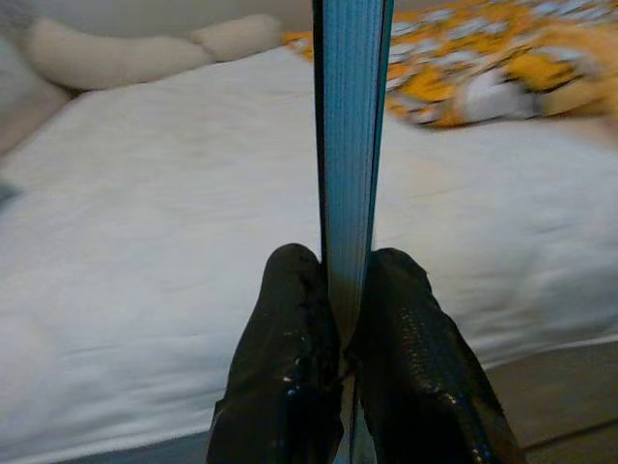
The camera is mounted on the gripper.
What depth would a depth sensor at the camera report for pixel (547, 301), in inches? A rough figure will do.
14 inches
Estimate how far from the lens pixel (404, 213) is. Measure in inches. A rough figure will do.
17 inches
Pixel (54, 388) or the thin blue-edged book near (350, 125): which one is farther away from the camera?
pixel (54, 388)
Which lies at a shorter distance from the camera: pixel (346, 205) or pixel (79, 210)?
pixel (346, 205)
Give me the depth of pixel (515, 33). Measure in inches. A rough figure will do.
33 inches
what depth is pixel (339, 20) at
Measure in inches. A rough figure will do.
2 inches
What's the straight distance from pixel (547, 301) over to pixel (346, 205), in inches? A rough figure will do.
15 inches
